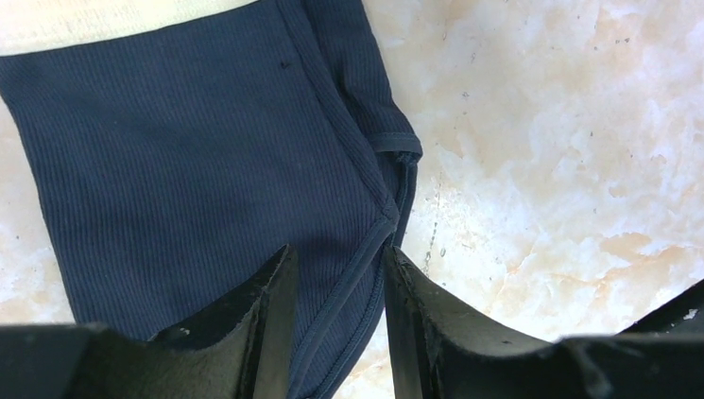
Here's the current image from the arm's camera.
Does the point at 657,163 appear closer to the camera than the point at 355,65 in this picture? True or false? False.
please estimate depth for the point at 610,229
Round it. Around 22 cm.
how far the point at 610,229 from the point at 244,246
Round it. Around 19 cm.
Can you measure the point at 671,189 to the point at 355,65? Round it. Around 18 cm.
